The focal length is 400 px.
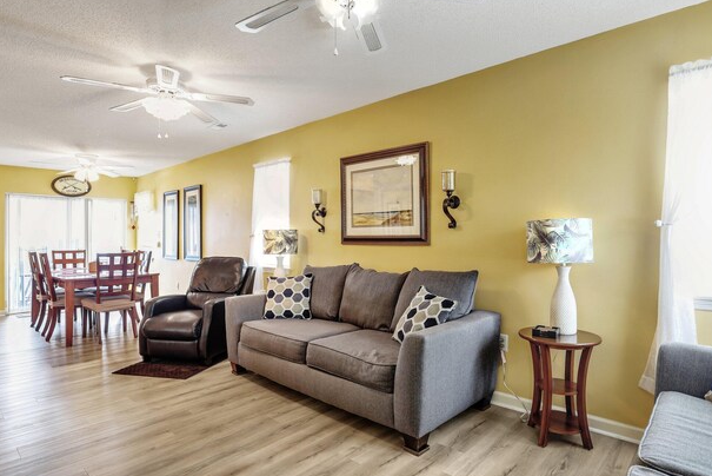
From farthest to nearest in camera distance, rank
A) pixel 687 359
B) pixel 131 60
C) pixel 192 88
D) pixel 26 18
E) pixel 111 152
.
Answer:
pixel 111 152 → pixel 192 88 → pixel 131 60 → pixel 26 18 → pixel 687 359

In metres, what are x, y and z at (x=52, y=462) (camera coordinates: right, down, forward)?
(-1.65, 1.22, 2.16)

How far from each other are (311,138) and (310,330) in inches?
87.9

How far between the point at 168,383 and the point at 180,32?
268 centimetres

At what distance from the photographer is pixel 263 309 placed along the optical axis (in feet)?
12.2

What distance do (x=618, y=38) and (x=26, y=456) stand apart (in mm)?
4240

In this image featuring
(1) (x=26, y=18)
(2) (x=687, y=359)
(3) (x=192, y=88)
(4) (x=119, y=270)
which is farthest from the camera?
(4) (x=119, y=270)

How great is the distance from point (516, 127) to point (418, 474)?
2318 mm

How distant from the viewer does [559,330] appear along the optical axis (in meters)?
2.39

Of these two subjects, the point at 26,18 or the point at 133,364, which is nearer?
the point at 26,18

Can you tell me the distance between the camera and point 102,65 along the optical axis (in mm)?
2833

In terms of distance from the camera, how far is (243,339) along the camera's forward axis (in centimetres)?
343

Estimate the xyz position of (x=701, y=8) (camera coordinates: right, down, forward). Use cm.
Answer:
(191, -126, 221)

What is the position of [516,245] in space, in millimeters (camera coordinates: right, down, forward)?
(1144, 55, 2866)

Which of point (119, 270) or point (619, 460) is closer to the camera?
point (619, 460)

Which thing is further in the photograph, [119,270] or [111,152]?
[111,152]

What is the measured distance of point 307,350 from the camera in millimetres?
2829

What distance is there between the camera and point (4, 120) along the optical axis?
409cm

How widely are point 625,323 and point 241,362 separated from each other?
2.87 m

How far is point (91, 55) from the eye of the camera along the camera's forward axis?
106 inches

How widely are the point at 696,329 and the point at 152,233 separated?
7.66 metres

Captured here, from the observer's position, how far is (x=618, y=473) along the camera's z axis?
6.76 ft

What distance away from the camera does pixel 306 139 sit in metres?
4.46
